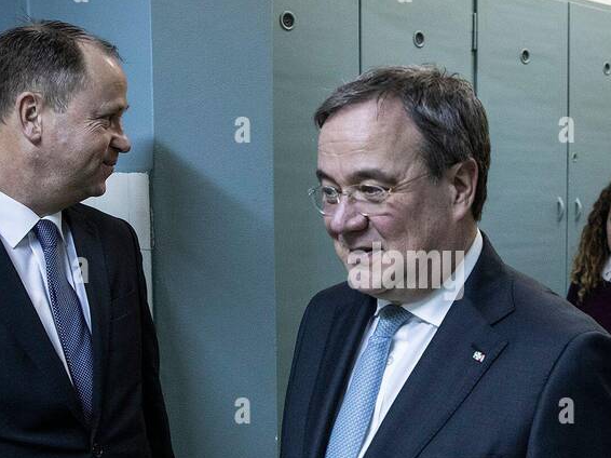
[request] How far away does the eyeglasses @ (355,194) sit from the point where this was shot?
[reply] Depth: 140.8 centimeters.
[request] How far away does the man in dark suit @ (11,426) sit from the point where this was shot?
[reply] Depth: 163.8 centimeters.
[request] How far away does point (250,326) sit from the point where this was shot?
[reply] Depth: 228.5 centimeters.
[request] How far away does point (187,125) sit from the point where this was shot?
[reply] Depth: 214.1 centimeters.
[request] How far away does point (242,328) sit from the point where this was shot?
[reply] Depth: 227.2 centimeters.
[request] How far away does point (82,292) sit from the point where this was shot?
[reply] Depth: 179.7 centimeters.
